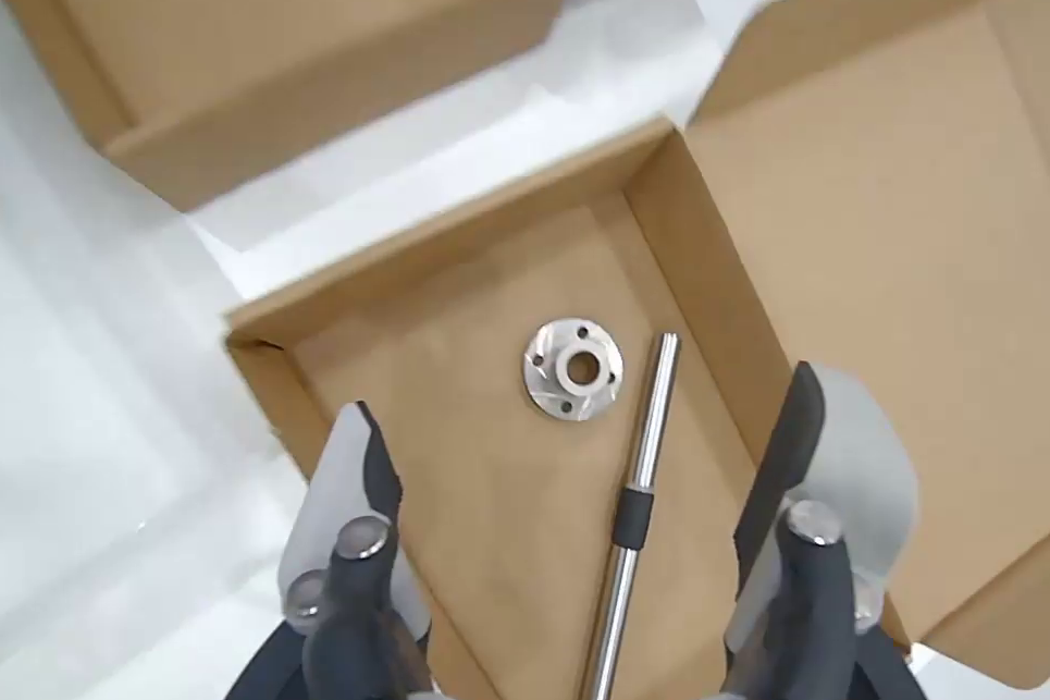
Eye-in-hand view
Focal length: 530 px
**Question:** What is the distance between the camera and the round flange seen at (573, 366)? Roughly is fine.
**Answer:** It's 29 cm away.

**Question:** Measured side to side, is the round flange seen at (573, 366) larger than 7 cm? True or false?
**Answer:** False

